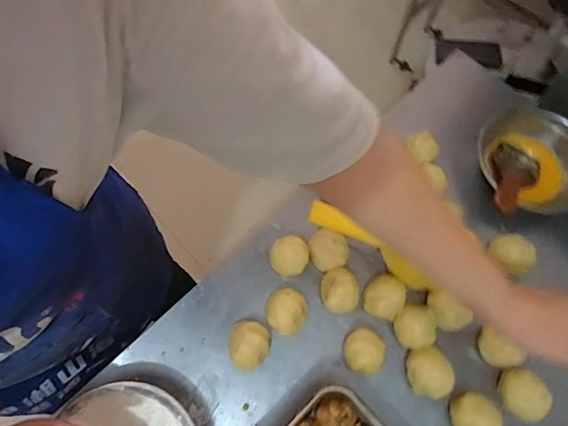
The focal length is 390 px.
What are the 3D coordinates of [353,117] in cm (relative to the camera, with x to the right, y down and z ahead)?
(5.3, -7.3, 30.5)

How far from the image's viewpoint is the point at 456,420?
1.582 ft

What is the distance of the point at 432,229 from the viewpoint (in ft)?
1.128

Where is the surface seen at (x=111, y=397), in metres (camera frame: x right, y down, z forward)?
(-0.212, 0.227, 0.480)

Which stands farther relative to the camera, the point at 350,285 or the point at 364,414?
the point at 350,285

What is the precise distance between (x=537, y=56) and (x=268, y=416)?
1.032 m

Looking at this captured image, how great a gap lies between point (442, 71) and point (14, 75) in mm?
703

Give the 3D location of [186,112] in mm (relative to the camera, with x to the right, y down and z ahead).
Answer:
(-66, -67, 263)

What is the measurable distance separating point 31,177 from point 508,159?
0.604 metres

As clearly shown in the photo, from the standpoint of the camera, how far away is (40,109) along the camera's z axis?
0.190 m

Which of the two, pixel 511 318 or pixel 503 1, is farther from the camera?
pixel 503 1

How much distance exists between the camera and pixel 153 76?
235 millimetres

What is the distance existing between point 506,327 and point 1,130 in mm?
417

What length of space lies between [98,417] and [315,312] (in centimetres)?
30.2

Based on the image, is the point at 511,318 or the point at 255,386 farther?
the point at 255,386

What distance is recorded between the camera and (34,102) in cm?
18.6

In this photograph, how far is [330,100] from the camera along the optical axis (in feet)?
0.941

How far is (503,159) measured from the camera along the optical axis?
1.907ft

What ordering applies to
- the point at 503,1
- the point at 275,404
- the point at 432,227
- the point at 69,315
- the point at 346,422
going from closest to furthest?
the point at 432,227, the point at 69,315, the point at 346,422, the point at 275,404, the point at 503,1

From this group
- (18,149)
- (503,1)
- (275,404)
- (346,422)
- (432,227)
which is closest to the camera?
(18,149)

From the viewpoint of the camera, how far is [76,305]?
41.2 cm

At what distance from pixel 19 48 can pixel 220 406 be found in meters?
0.470

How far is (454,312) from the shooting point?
51.5cm
